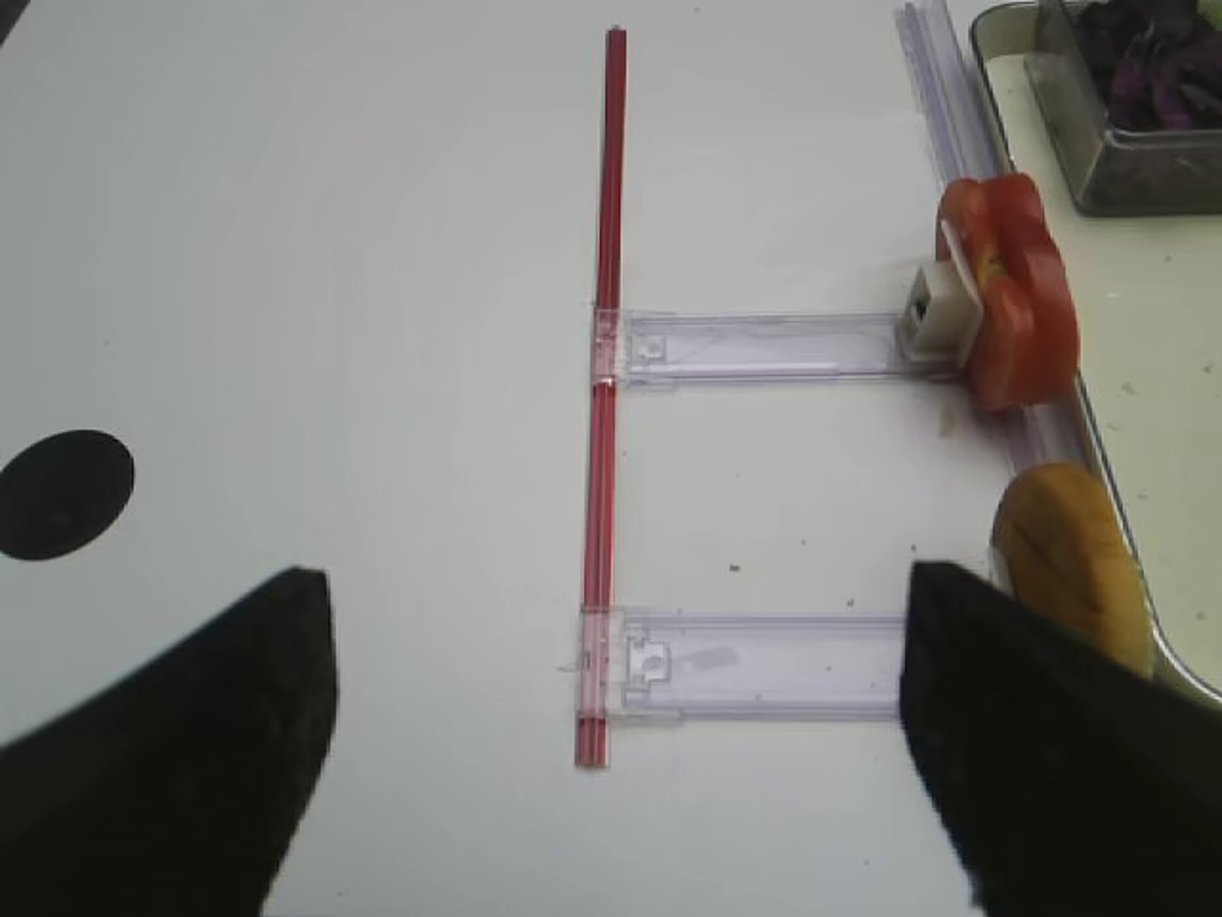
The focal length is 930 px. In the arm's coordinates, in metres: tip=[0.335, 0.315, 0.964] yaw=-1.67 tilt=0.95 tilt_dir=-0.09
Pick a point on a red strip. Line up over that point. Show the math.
Red strip: at (600, 501)
Where the gripper would land: (625, 866)
Gap right in the image ~ -0.008 m
Gap up in the image ~ 0.130 m
Image right, in the arm's axes = (cos(yaw), sin(yaw)) = (cos(-1.67), sin(-1.67)) = (-0.099, -0.995)
Image up, in the arm's axes = (-sin(yaw), cos(yaw)) = (0.995, -0.099)
Move = gap right * image right + gap up * image up = -0.008 * (-0.099, -0.995) + 0.130 * (0.995, -0.099) = (0.130, -0.005) m
Target = tip + move = (0.335, 0.315) + (0.130, -0.005) = (0.465, 0.310) m
Length of the move = sqrt(0.130**2 + (-0.005)**2) = 0.130 m
Already lined up (within 0.02 m)? 0.130 >= 0.02, so no
